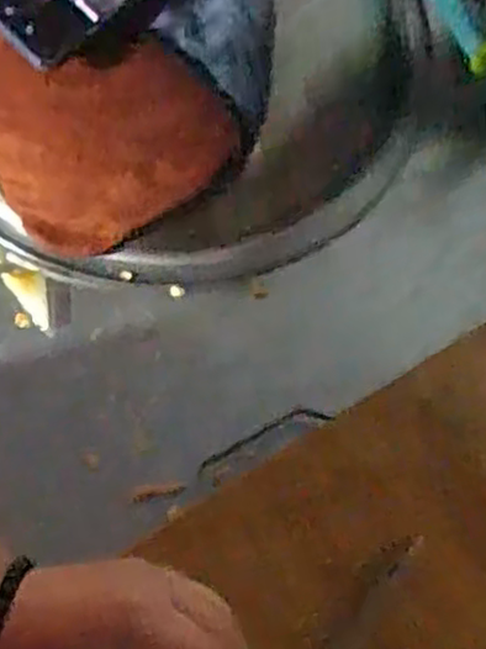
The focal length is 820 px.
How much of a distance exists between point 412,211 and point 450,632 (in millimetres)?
276

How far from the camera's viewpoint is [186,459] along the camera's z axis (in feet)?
1.61

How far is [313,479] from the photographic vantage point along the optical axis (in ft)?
1.56

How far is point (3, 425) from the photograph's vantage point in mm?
492

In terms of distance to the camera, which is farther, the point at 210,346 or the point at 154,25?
the point at 210,346

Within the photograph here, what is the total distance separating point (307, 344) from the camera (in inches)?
20.57

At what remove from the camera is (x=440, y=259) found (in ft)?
1.81

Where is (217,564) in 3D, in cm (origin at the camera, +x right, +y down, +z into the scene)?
(-1.5, 14.1, 46.4)

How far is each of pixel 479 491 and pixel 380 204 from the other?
20.7 centimetres

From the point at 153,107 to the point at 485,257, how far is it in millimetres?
232

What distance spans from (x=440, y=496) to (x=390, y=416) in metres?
0.06

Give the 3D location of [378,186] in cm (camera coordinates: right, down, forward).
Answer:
(9.0, -8.8, 56.9)

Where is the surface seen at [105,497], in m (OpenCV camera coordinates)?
(-0.081, 0.102, 0.472)

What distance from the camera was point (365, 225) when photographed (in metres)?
0.56

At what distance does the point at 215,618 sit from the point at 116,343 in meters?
0.22

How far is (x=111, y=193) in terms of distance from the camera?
51.1cm

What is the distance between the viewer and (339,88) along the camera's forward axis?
0.55 meters

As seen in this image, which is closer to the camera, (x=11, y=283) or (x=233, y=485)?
(x=233, y=485)

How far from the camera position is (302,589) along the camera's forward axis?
0.46 m

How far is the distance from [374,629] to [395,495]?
0.08 meters

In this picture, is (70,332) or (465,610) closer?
(465,610)
